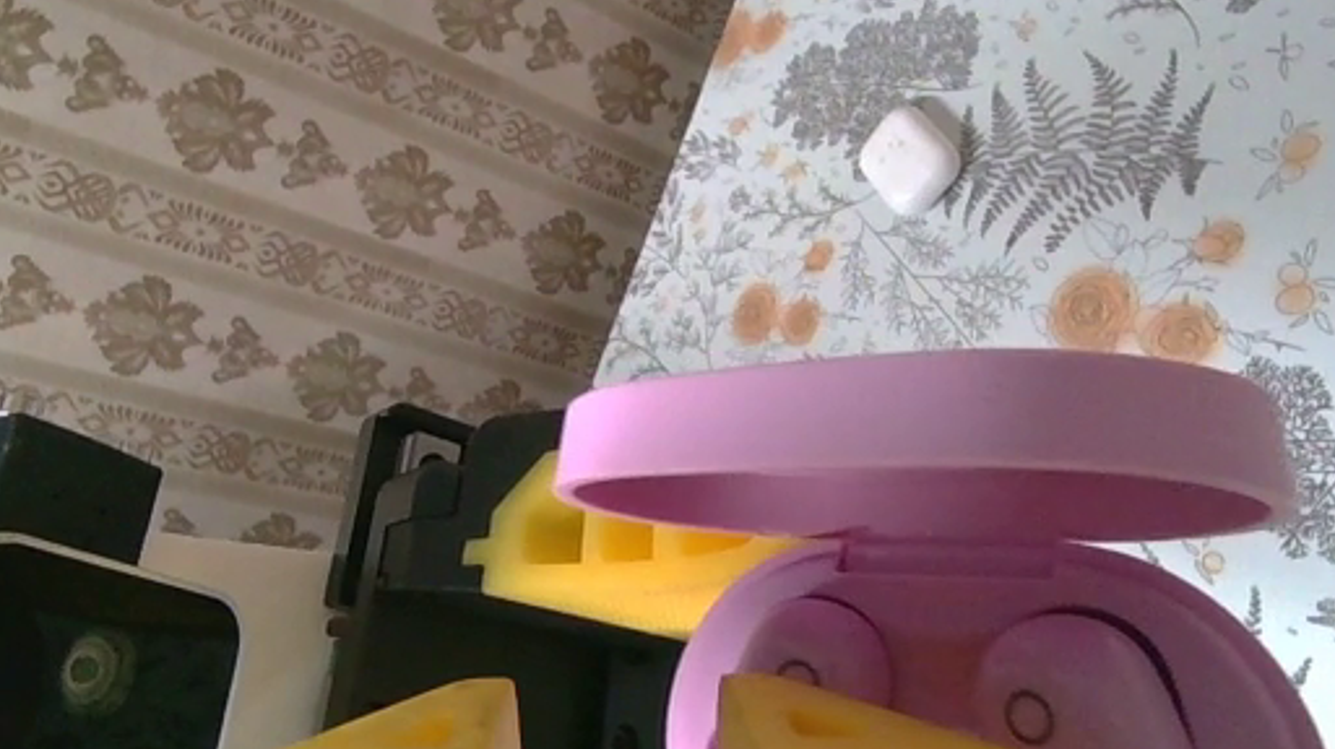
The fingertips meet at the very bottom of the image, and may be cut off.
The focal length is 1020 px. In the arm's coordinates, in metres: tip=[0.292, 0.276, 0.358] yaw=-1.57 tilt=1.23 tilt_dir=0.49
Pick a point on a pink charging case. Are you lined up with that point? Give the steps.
Pink charging case: pixel (1203, 713)
Spot straight below the gripper: right of the image
Offset right in the image: about 0.039 m, ignoring height (the point only appears left of the landing spot because of the viewpoint)
Offset up in the image: about -0.003 m
Image right, in the arm's axes = (cos(yaw), sin(yaw)) = (cos(-1.57), sin(-1.57)) = (0.001, -1.000)
Image up, in the arm's axes = (-sin(yaw), cos(yaw)) = (1.000, 0.001)
Move = offset right * image right + offset up * image up = 0.039 * (0.001, -1.000) + (-0.003) * (1.000, 0.001) = (-0.003, -0.039) m
Target = tip + move = (0.292, 0.276) + (-0.003, -0.039) = (0.289, 0.237) m
Length of the move = sqrt((-0.003)^2 + (-0.039)^2) = 0.039 m
Lined up (within 0.02 m)? 0.039 >= 0.02, so no
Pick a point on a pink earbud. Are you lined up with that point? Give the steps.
Pink earbud: pixel (1070, 693)
Spot straight below the gripper: right of the image
Offset right in the image: about 0.032 m, ignoring height (the point only appears left of the landing spot because of the viewpoint)
Offset up in the image: about -0.001 m
Image right, in the arm's axes = (cos(yaw), sin(yaw)) = (cos(-1.57), sin(-1.57)) = (0.001, -1.000)
Image up, in the arm's axes = (-sin(yaw), cos(yaw)) = (1.000, 0.001)
Move = offset right * image right + offset up * image up = 0.032 * (0.001, -1.000) + (-0.001) * (1.000, 0.001) = (-0.001, -0.032) m
Target = tip + move = (0.292, 0.276) + (-0.001, -0.032) = (0.291, 0.244) m
Length of the move = sqrt((-0.001)^2 + (-0.032)^2) = 0.032 m
Lined up (within 0.02 m)? 0.032 >= 0.02, so no
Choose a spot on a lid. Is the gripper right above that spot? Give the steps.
Lid: pixel (982, 440)
Spot straight below the gripper: right of the image
Offset right in the image: about 0.045 m, ignoring height (the point only appears left of the landing spot because of the viewpoint)
Offset up in the image: about 0.010 m
Image right, in the arm's axes = (cos(yaw), sin(yaw)) = (cos(-1.57), sin(-1.57)) = (0.001, -1.000)
Image up, in the arm's axes = (-sin(yaw), cos(yaw)) = (1.000, 0.001)
Move = offset right * image right + offset up * image up = 0.045 * (0.001, -1.000) + 0.010 * (1.000, 0.001) = (0.010, -0.045) m
Target = tip + move = (0.292, 0.276) + (0.010, -0.045) = (0.302, 0.231) m
Length of the move = sqrt(0.010^2 + (-0.045)^2) = 0.046 m
Lined up (within 0.02 m)? 0.046 >= 0.02, so no
